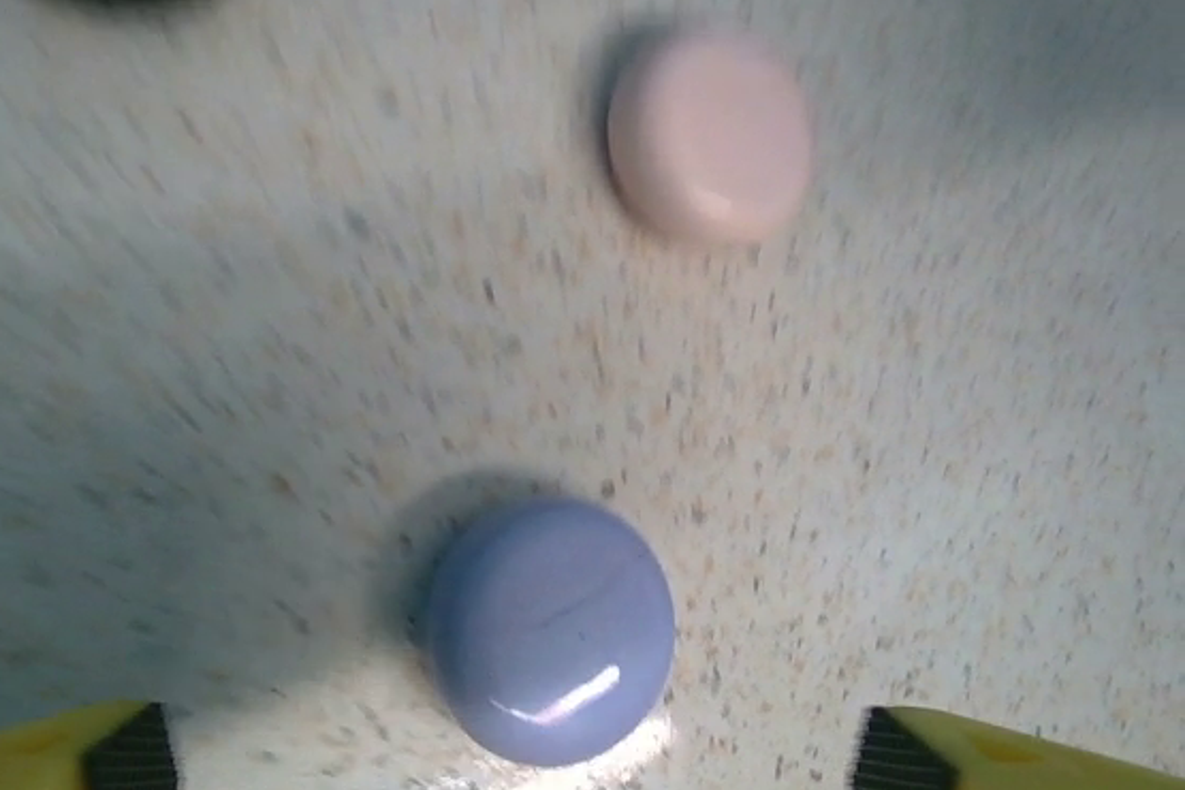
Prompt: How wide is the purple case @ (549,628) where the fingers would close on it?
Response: 0.048 m

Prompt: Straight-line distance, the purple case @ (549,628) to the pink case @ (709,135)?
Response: 0.106 m

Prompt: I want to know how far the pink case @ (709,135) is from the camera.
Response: 0.172 m

